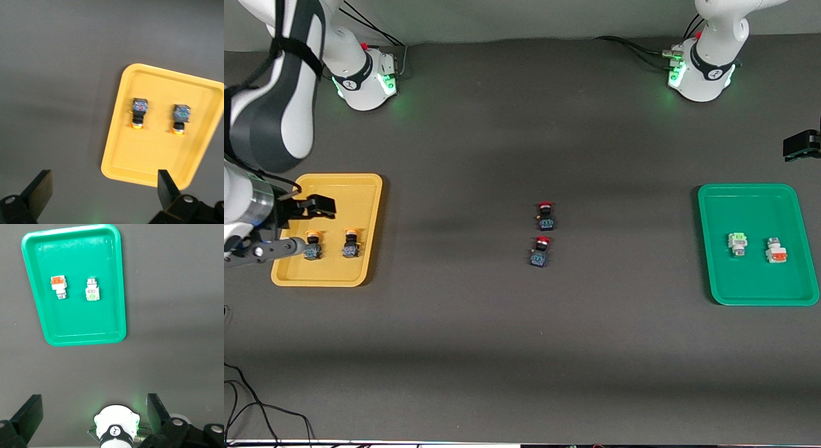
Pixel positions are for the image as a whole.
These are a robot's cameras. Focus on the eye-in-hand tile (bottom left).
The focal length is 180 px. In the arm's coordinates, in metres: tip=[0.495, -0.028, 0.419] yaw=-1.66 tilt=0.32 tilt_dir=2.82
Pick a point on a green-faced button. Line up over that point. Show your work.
Green-faced button: pixel (92, 291)
Going straight down, the gripper lands at: (113, 303)
Error right in the image ≈ -0.059 m
Error up in the image ≈ 0.043 m
Image right, in the arm's axes = (cos(yaw), sin(yaw)) = (cos(-1.66), sin(-1.66)) = (-0.089, -0.996)
Image up, in the arm's axes = (-sin(yaw), cos(yaw)) = (0.996, -0.089)
Move = error right * image right + error up * image up = -0.059 * (-0.089, -0.996) + 0.043 * (0.996, -0.089) = (0.048, 0.055) m
New position = tip + move = (0.495, -0.028) + (0.048, 0.055) = (0.543, 0.027) m
Length of the move = sqrt(0.048^2 + 0.055^2) = 0.073 m
Lined up before the move (within 0.02 m)? 0.073 >= 0.02, so no
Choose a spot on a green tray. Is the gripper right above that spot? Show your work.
Green tray: pixel (78, 322)
Going straight down, the gripper lands at: (113, 303)
Error right in the image ≈ -0.115 m
Error up in the image ≈ -0.058 m
Image right, in the arm's axes = (cos(yaw), sin(yaw)) = (cos(-1.66), sin(-1.66)) = (-0.089, -0.996)
Image up, in the arm's axes = (-sin(yaw), cos(yaw)) = (0.996, -0.089)
Move = error right * image right + error up * image up = -0.115 * (-0.089, -0.996) + (-0.058) * (0.996, -0.089) = (-0.048, 0.120) m
New position = tip + move = (0.495, -0.028) + (-0.048, 0.120) = (0.447, 0.092) m
Length of the move = sqrt((-0.048)^2 + 0.120^2) = 0.129 m
Lined up (within 0.02 m)? 0.129 >= 0.02, so no
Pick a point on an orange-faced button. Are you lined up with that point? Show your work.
Orange-faced button: pixel (58, 286)
Going straight down, the gripper lands at: (113, 303)
Error right in the image ≈ -0.156 m
Error up in the image ≈ 0.060 m
Image right, in the arm's axes = (cos(yaw), sin(yaw)) = (cos(-1.66), sin(-1.66)) = (-0.089, -0.996)
Image up, in the arm's axes = (-sin(yaw), cos(yaw)) = (0.996, -0.089)
Move = error right * image right + error up * image up = -0.156 * (-0.089, -0.996) + 0.060 * (0.996, -0.089) = (0.074, 0.150) m
New position = tip + move = (0.495, -0.028) + (0.074, 0.150) = (0.569, 0.122) m
Length of the move = sqrt(0.074^2 + 0.150^2) = 0.167 m
Lined up (within 0.02 m)? 0.167 >= 0.02, so no
